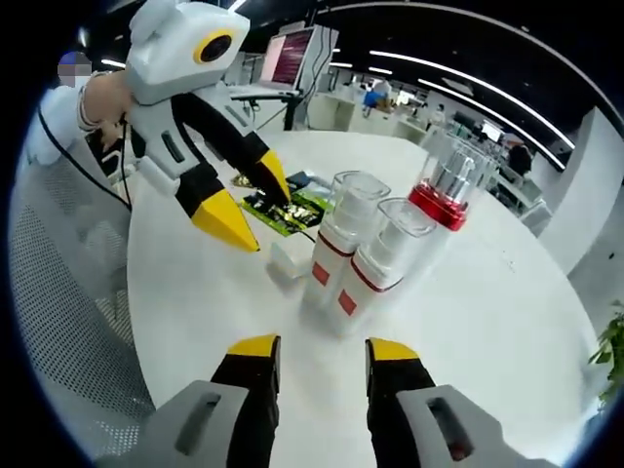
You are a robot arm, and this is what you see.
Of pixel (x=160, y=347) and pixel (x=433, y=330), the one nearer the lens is pixel (x=160, y=347).
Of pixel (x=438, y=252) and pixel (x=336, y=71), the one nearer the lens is pixel (x=438, y=252).
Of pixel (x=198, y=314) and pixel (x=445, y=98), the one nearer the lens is pixel (x=198, y=314).
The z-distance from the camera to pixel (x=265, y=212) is 26.6 centimeters.
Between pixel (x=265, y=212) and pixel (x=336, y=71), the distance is 568.4 centimeters.
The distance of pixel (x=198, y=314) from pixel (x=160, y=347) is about 5.0 centimeters.
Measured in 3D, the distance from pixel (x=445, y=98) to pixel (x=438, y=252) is 581.1 centimeters.
